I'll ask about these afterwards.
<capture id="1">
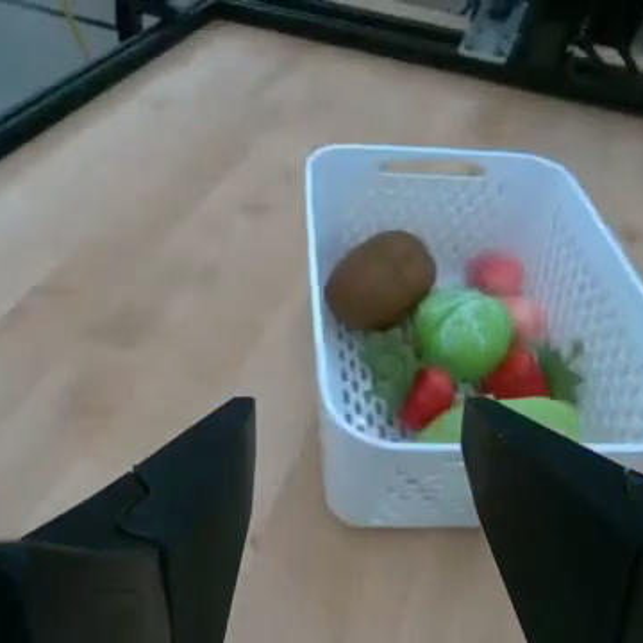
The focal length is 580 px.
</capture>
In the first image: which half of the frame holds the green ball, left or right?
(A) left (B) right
B

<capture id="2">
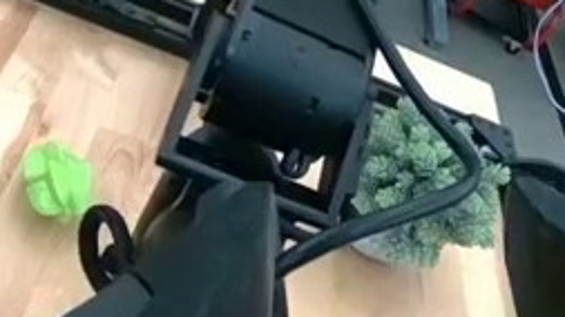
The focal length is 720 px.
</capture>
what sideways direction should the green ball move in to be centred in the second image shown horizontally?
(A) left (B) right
B

